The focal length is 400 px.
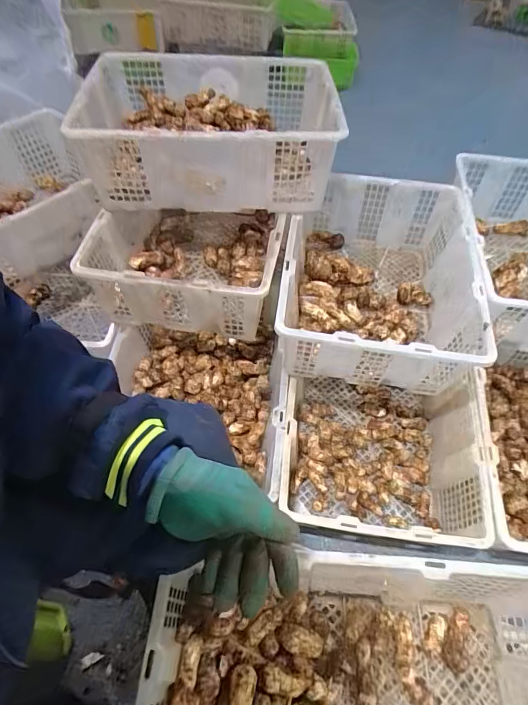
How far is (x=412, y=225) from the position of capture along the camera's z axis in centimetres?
92.6

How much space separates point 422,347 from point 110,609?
68.6 centimetres

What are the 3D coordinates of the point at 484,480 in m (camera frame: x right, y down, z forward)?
(0.375, 0.218, 0.687)

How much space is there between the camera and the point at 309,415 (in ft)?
2.922

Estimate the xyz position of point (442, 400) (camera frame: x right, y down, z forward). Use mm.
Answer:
(382, 103, 863)

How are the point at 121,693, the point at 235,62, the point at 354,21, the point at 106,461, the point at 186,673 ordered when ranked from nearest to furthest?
the point at 106,461
the point at 186,673
the point at 121,693
the point at 235,62
the point at 354,21

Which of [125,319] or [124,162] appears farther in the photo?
[125,319]

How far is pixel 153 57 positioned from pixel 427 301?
752 mm

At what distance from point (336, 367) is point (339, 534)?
0.899 feet

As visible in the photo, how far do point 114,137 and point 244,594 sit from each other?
0.669m

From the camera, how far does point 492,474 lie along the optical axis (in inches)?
27.30

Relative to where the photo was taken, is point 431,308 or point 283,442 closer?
point 283,442

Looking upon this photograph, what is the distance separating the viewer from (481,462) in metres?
0.701

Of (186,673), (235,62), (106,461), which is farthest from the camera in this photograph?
(235,62)

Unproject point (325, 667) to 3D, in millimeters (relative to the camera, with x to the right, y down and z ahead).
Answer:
(81, 417, 536)

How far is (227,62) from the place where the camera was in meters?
0.825

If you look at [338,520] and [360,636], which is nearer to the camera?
[360,636]

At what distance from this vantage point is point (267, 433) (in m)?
0.819

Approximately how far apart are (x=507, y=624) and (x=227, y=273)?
0.762m

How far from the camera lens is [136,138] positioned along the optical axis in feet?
2.128

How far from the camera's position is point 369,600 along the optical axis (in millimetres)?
583

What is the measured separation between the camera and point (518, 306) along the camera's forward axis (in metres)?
0.687

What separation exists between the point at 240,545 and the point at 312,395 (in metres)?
0.599
